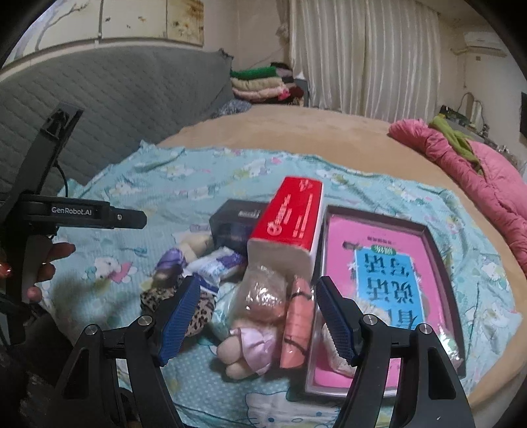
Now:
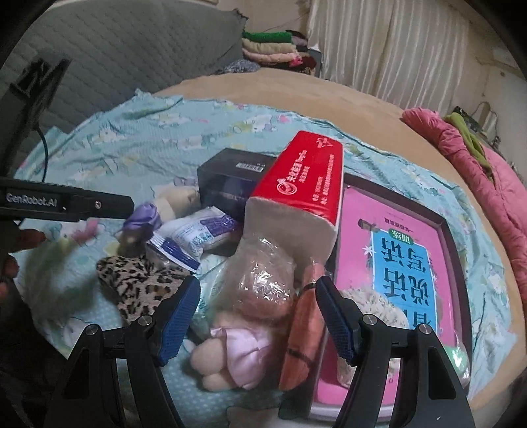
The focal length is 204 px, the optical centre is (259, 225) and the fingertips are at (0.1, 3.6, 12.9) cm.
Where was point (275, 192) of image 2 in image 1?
[266, 234]
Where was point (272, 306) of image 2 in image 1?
[271, 310]
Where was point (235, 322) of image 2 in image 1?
[246, 324]
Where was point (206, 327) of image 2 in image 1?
[227, 331]
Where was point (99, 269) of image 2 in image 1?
[143, 298]
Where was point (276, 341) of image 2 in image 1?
[277, 336]
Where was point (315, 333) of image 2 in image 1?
[304, 327]
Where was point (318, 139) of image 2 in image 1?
[301, 182]
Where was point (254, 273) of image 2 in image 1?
[256, 289]
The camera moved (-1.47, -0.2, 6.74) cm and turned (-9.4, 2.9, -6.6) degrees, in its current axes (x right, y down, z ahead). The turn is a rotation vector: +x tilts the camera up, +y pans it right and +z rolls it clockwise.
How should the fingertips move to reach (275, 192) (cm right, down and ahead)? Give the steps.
In image 1: (266, 234)
Lens distortion: small
Corrected for the turn = (266, 234) rotated by (9.4, -2.9, 6.6) degrees = (257, 201)
Shift in x = 257 - 275 = -18 px
Pixels from centre = 257 - 259 = -2 px
Depth = (focal length · move right - pixels from centre · move ahead) / shift = (204 · (-1.47) - (-2) · 6.74) / (-18) = (-299.88 - (-13.48)) / (-18) = -286.4 / (-18) = 15.9 cm
Right of the camera = (x - centre x) · depth / focal length = (275 - 259) · 15.9 / 204 = 1.2 cm
Down from the camera = (y - centre y) · depth / focal length = (192 - 225) · 15.9 / 204 = -2.6 cm
Offset = (right, down, depth) - fingertips = (1.2, -2.6, 15.9) - (0.1, 3.6, 12.9) = (1.1, -6.2, 3.0) cm
If I closed now, would that point be between the fingertips? no
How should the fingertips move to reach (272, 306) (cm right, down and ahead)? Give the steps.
In image 1: (271, 310)
Lens distortion: too large to triangulate
Estimated depth ≈ 12.3 cm
Right of the camera ≈ 0.8 cm
Down from the camera ≈ 5.2 cm
Offset = (right, down, depth) - fingertips = (0.8, 5.2, 12.3) - (0.1, 3.6, 12.9) = (0.7, 1.6, -0.6) cm
If I closed now, would that point be between the fingertips? maybe
